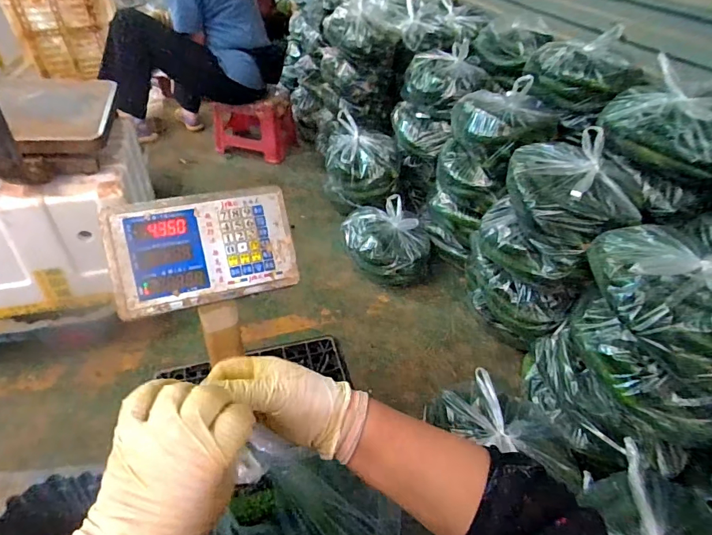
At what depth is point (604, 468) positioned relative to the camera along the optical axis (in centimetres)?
93.7

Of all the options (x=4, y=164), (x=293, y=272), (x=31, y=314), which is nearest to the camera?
(x=293, y=272)

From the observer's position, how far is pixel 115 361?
3.678 feet

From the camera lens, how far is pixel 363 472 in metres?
0.367

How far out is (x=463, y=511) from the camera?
1.128 ft

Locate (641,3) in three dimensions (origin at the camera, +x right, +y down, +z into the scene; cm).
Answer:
(83.9, -77.4, 124.6)

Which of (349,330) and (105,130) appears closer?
(105,130)

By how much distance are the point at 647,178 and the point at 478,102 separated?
0.472 metres

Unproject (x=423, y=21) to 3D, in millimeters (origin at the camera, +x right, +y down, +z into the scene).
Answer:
(259, -947, 1635)

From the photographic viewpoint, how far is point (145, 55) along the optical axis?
1579 millimetres

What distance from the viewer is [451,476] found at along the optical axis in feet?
1.146

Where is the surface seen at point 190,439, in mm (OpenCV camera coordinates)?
(-106, 110, 271)

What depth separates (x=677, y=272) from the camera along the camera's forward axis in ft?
2.350

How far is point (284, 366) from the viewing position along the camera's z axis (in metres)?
0.371

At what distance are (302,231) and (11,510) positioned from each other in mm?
1146

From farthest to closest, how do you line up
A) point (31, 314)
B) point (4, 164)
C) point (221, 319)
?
point (31, 314) → point (4, 164) → point (221, 319)

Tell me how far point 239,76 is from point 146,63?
356 mm

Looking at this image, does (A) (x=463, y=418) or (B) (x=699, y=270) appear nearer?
(B) (x=699, y=270)

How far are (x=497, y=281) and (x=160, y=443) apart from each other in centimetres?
100.0

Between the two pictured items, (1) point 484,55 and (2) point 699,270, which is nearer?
(2) point 699,270

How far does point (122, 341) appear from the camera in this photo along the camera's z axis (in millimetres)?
1129

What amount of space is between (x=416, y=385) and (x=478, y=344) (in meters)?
0.241

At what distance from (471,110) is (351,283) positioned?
63.6 cm
